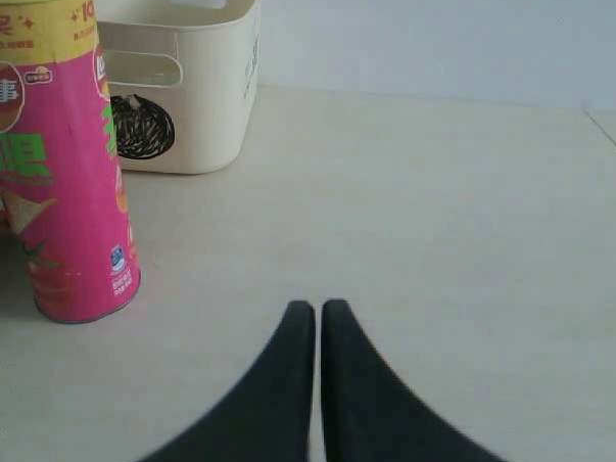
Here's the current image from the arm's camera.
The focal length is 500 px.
Q: So is the pink tube at [61, 181] left of the fingers, or right of them?
A: left
Q: If the hand keeps moving straight where it points, how far until the fingertips are level with the pink tube at [61, 181] (inches)? Just the number.
A: 6.0
